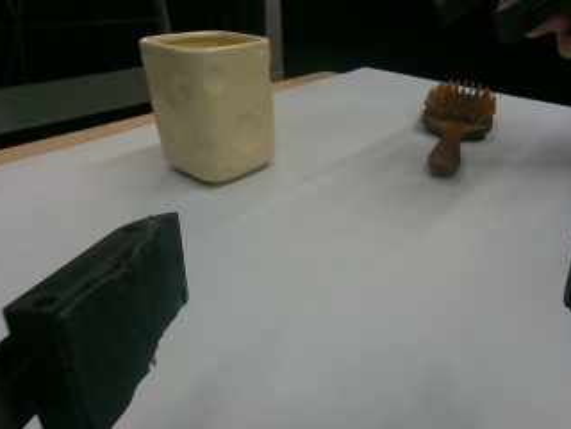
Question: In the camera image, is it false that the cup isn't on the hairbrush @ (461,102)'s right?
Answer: no

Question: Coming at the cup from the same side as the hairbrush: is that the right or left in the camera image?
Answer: right

